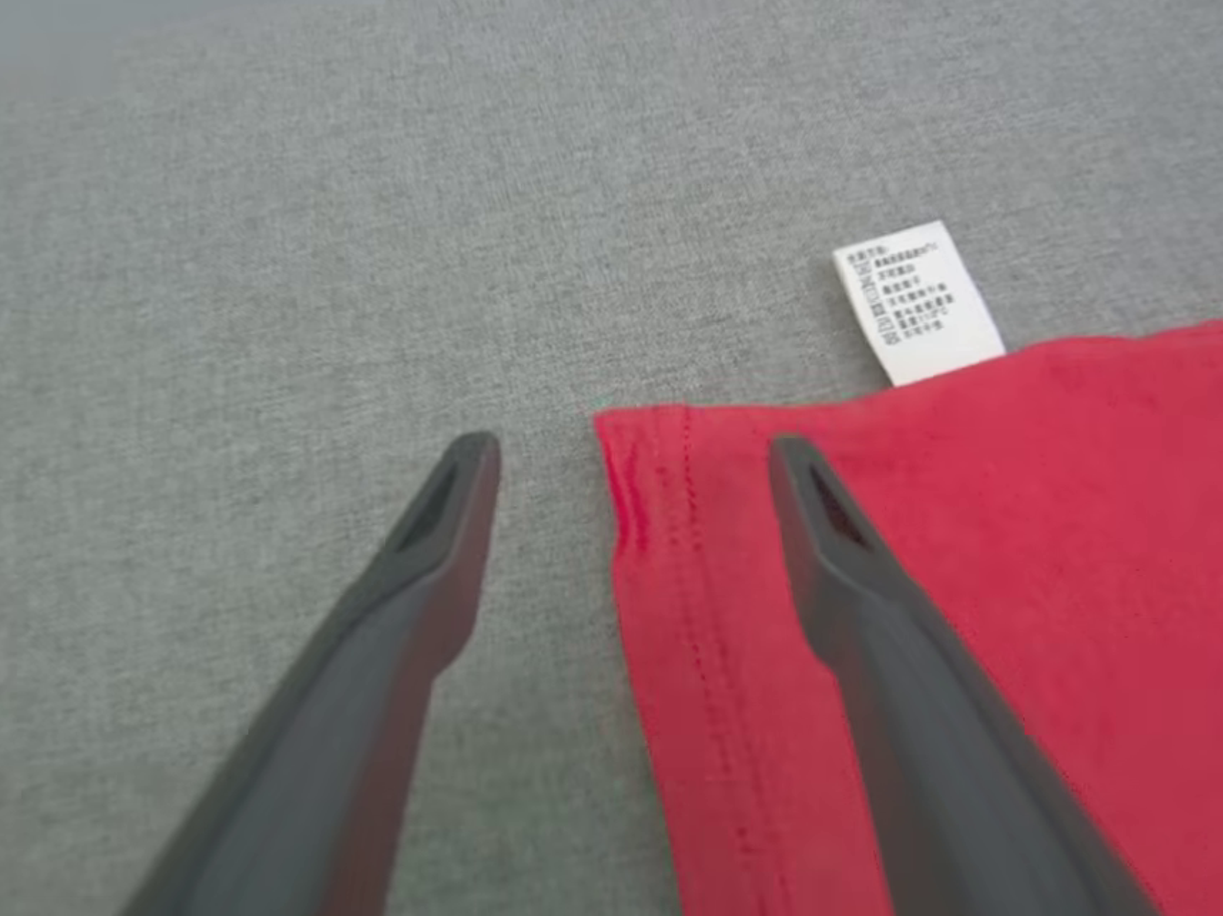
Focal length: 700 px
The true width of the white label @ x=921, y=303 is 1.0 inches.
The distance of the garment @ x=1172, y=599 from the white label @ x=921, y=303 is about 2.9 inches.
